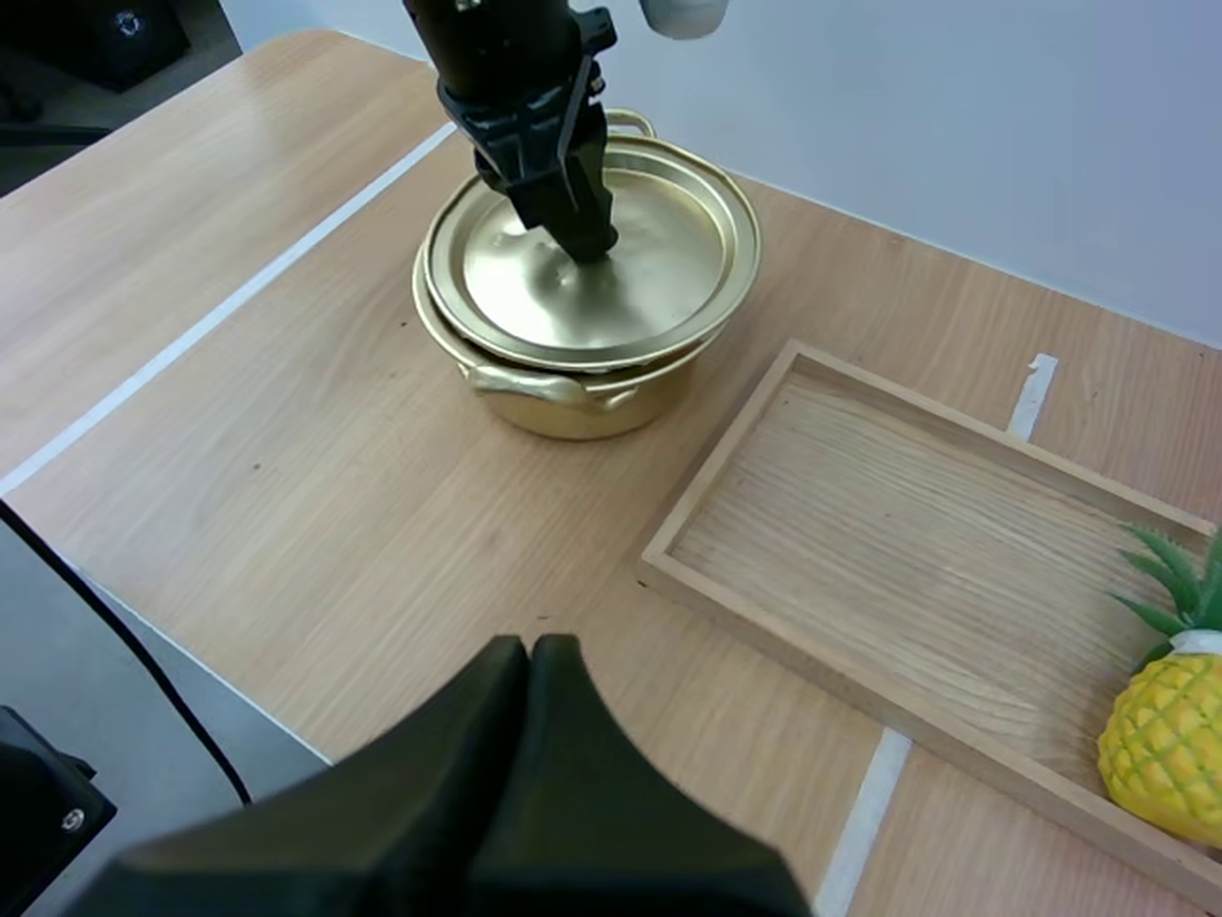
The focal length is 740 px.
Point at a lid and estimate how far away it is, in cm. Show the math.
Position in the image: (680, 268)
Edge pixels: (438, 307), (751, 210)
Size in pixels = √((751 - 438)² + (307 - 210)²) = 328 px
Real size ≈ 16.7 cm
Depth = focal length · real size / size in pixels = 740 · 16.7 / 328 = 37.7 cm
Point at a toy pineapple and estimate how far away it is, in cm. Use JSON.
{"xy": [1159, 744], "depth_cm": 25.9}
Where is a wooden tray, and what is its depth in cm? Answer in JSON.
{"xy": [905, 553], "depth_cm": 35.3}
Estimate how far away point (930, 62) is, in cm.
40.7
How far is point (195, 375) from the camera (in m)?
0.43
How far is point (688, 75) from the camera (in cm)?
49.6
